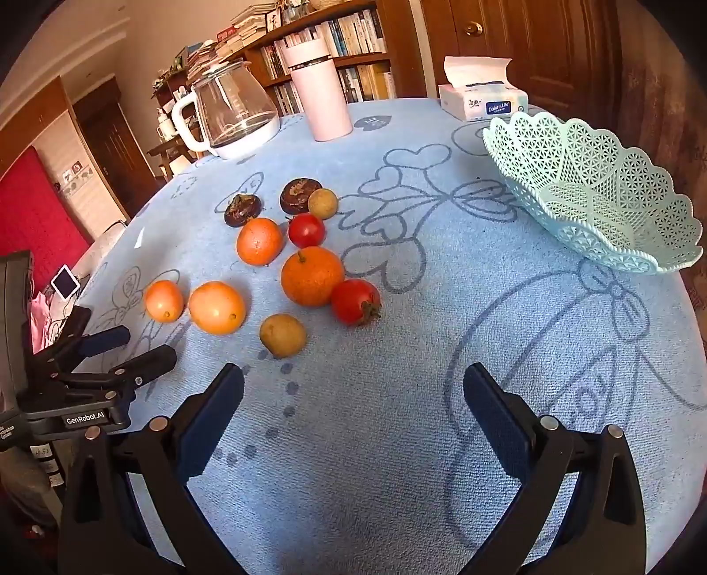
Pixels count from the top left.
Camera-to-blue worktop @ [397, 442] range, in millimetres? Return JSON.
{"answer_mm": 111}
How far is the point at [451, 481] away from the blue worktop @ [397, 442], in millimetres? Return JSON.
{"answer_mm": 33}
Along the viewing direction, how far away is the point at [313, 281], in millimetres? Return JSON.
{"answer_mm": 156}
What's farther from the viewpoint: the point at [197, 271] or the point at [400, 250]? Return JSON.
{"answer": "point at [197, 271]"}
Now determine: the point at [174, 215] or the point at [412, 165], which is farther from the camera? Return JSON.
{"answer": "point at [174, 215]"}
